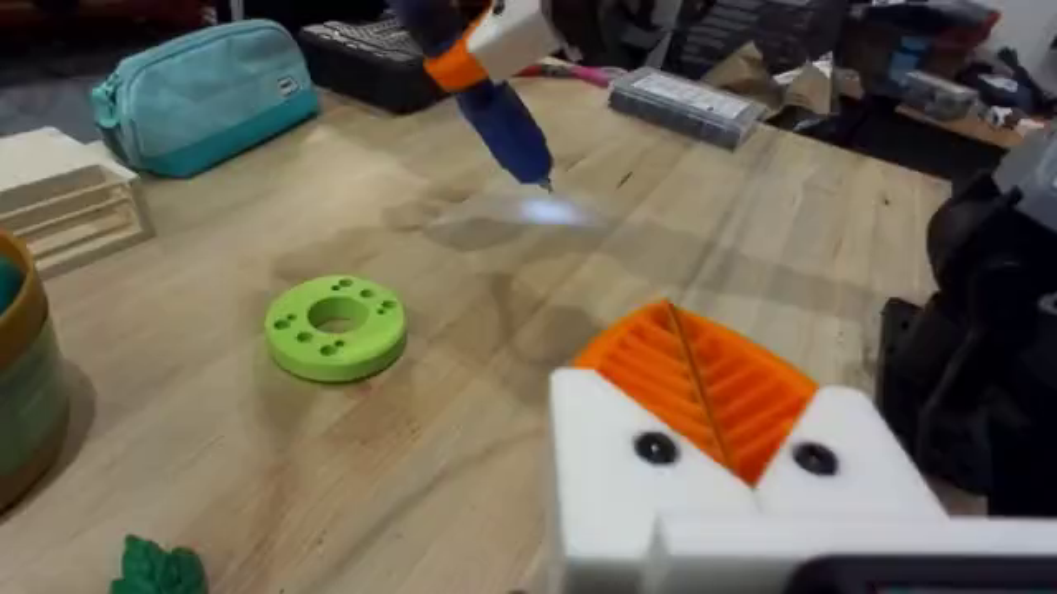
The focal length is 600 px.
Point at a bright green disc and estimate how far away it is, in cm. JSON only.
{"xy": [342, 304], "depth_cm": 40.8}
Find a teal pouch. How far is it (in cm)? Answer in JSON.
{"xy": [207, 93], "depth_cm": 54.1}
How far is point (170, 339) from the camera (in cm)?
38.1
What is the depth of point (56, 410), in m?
0.293
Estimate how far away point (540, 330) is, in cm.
44.0
